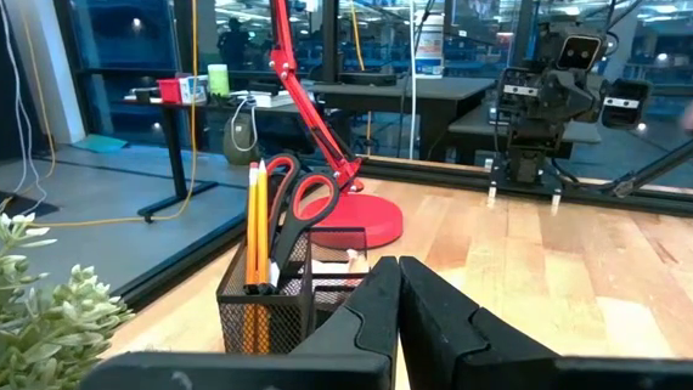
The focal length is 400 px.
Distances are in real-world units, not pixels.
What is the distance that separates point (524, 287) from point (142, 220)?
2793 mm

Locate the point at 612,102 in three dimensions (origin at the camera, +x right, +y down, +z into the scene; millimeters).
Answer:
(352, -122, 511)

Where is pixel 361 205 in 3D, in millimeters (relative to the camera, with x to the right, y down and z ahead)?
(23, 17, 585)

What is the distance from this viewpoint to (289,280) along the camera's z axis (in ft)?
1.064

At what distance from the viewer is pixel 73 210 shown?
287.9 centimetres

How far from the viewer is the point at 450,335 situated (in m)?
0.063

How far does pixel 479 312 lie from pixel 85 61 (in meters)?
5.190

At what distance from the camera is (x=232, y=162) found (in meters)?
3.531

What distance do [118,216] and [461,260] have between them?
9.459 feet

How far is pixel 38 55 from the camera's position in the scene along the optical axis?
3.924 meters

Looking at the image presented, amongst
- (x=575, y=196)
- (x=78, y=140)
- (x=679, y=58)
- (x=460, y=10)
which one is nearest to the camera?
(x=575, y=196)

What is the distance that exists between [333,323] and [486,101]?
4.433 feet

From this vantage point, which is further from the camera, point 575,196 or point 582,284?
point 575,196

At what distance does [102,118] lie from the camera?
4.388 m

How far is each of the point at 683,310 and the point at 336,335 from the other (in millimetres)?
490

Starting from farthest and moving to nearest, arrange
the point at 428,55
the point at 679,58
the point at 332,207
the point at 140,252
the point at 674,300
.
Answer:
the point at 679,58, the point at 140,252, the point at 428,55, the point at 674,300, the point at 332,207

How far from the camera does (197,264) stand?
0.474 meters

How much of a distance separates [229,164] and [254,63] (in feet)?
3.105

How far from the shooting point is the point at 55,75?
406.7cm

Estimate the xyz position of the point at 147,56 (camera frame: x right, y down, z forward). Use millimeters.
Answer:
(-1958, -1366, 3953)

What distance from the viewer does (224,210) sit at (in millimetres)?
2900

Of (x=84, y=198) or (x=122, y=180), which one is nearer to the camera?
(x=84, y=198)

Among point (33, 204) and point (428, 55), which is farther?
point (33, 204)
